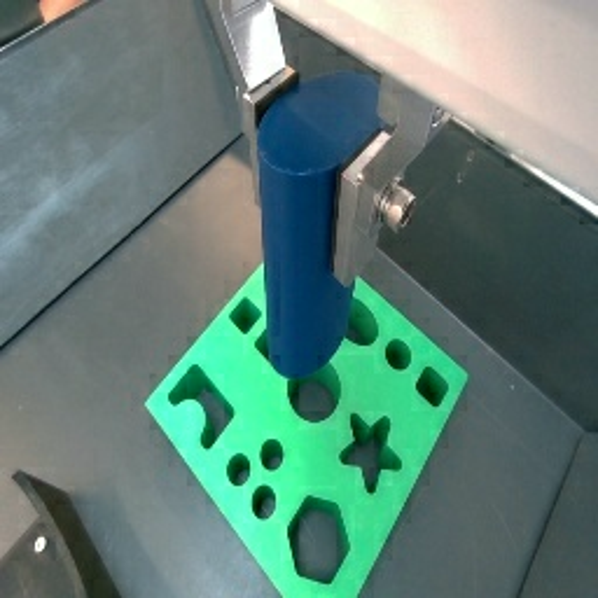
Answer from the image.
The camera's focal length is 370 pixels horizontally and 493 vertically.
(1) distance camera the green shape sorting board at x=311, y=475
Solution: 331 mm
